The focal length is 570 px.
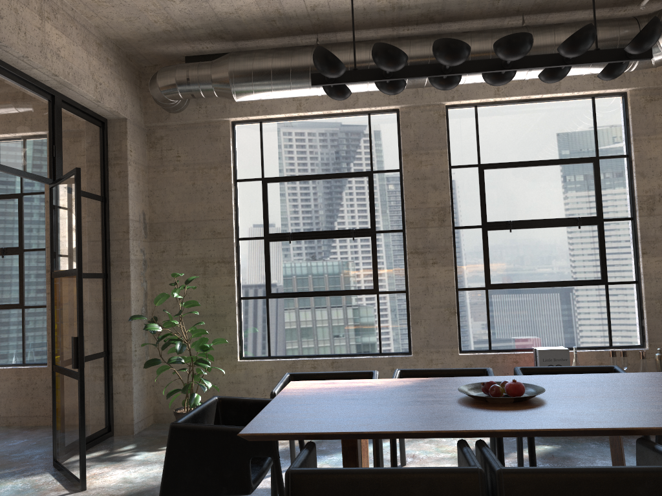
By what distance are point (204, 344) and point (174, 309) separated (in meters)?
0.88

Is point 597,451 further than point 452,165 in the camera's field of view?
No

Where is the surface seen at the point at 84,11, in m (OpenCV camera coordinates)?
(-2.11, -2.02, 4.89)

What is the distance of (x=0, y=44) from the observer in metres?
3.94

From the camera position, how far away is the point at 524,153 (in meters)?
5.79

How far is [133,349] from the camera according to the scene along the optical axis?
5616 mm

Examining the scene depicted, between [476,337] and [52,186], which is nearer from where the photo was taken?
[52,186]

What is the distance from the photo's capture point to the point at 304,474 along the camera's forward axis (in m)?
2.03

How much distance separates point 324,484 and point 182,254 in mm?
4382

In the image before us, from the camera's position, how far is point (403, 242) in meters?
5.87

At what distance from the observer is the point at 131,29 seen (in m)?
5.27

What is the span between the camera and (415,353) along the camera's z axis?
18.8 feet

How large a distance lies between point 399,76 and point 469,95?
2847 millimetres

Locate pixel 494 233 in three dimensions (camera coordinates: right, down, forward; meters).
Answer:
(1.64, -0.15, 5.78)

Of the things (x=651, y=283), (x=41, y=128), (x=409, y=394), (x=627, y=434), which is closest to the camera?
(x=627, y=434)

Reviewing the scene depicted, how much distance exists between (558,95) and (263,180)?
3.11m

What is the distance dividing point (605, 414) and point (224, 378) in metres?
4.15

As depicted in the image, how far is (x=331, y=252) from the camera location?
5949 millimetres

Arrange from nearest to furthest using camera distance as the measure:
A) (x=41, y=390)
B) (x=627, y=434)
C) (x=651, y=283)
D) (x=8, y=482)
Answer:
1. (x=627, y=434)
2. (x=8, y=482)
3. (x=651, y=283)
4. (x=41, y=390)

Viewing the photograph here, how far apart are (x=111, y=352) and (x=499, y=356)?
380 centimetres

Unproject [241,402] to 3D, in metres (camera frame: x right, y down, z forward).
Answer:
(-0.54, 0.93, 3.44)

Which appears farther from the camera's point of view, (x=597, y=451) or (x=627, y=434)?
(x=597, y=451)

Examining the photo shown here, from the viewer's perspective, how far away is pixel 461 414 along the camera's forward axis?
105 inches
